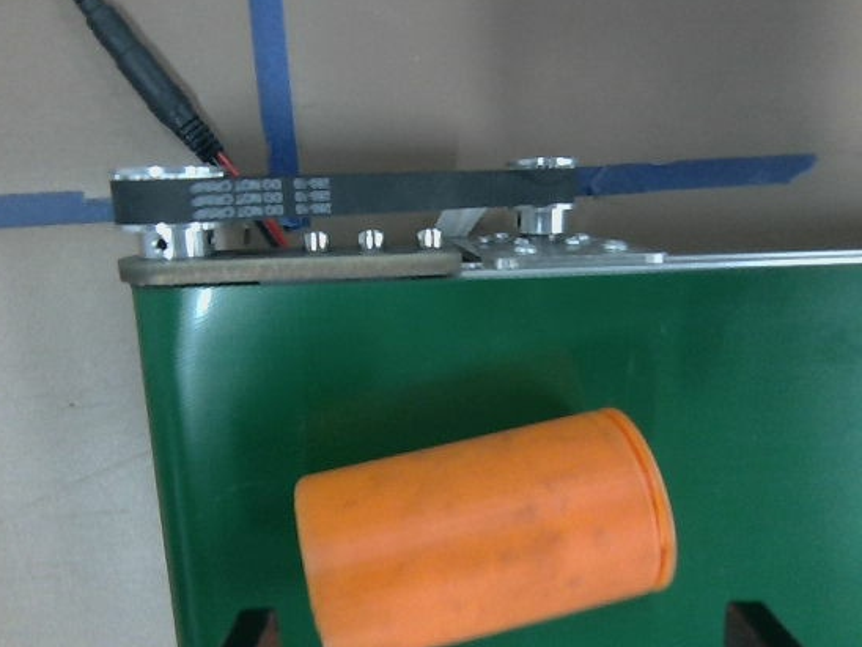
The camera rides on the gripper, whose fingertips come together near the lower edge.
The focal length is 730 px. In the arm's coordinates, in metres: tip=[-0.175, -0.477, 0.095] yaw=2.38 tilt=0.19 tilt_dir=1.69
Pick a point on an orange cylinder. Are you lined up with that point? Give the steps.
Orange cylinder: at (483, 540)
Spot straight below the gripper: (492, 616)
Offset right in the picture ≈ -0.002 m
Offset up in the picture ≈ 0.018 m
Picture right, in the arm's axes = (cos(yaw), sin(yaw)) = (cos(2.38), sin(2.38)) = (-0.724, 0.690)
Picture up, in the arm's axes = (-sin(yaw), cos(yaw)) = (-0.690, -0.724)
Move = offset right × picture right + offset up × picture up = -0.002 × (-0.724, 0.690) + 0.018 × (-0.690, -0.724) = (-0.011, -0.014) m
New position = tip + move = (-0.175, -0.477) + (-0.011, -0.014) = (-0.186, -0.491) m
Distance to move = √((-0.011)² + (-0.014)²) = 0.018 m
Lined up (within 0.02 m)? 0.018 < 0.02, so yes
